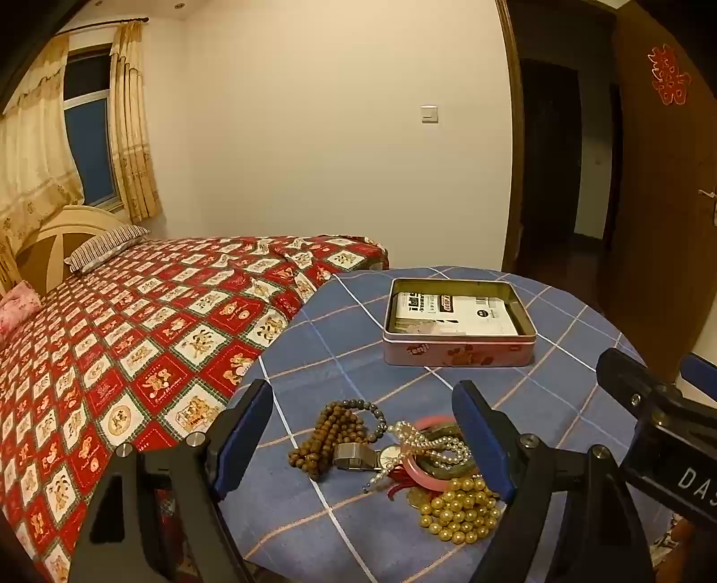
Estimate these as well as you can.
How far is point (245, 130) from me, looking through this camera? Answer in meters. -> 1.48
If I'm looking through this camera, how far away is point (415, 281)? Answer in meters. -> 0.44
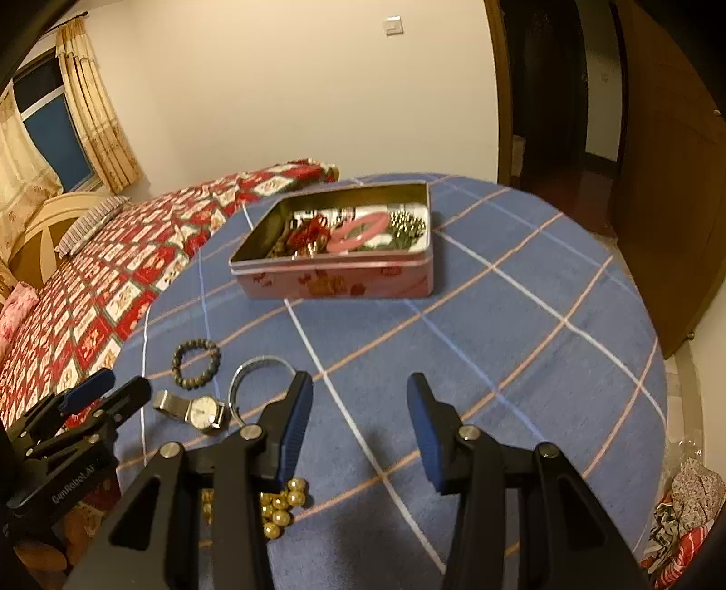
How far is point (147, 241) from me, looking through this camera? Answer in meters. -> 0.53
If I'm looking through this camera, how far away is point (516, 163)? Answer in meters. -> 1.51
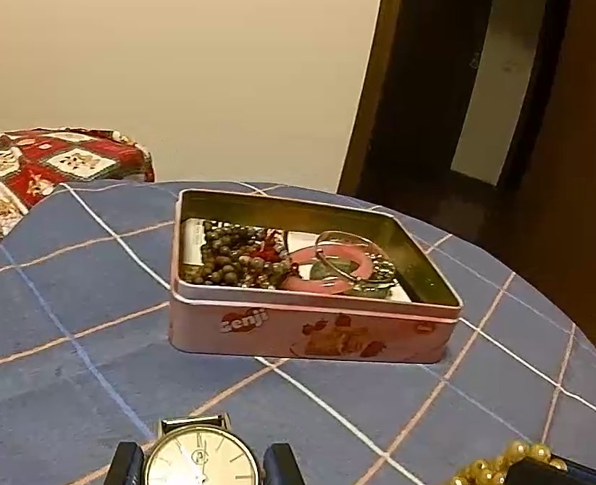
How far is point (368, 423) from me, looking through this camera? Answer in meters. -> 0.24
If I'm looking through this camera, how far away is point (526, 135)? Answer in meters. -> 3.02
